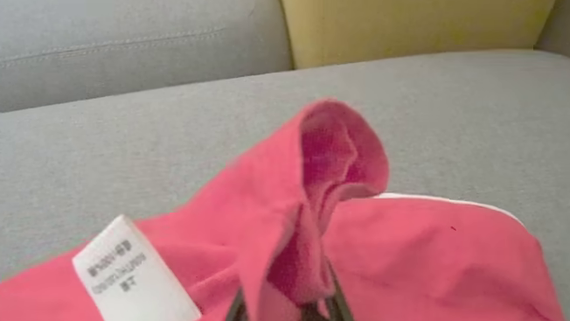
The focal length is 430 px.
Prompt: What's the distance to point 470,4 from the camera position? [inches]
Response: 19

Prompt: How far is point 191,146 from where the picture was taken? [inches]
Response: 14

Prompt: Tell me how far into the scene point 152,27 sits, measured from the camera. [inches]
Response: 21

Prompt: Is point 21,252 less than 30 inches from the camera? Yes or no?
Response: yes

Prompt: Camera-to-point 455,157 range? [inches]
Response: 13

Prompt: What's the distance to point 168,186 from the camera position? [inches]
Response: 12

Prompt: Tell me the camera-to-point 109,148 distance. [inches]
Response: 14

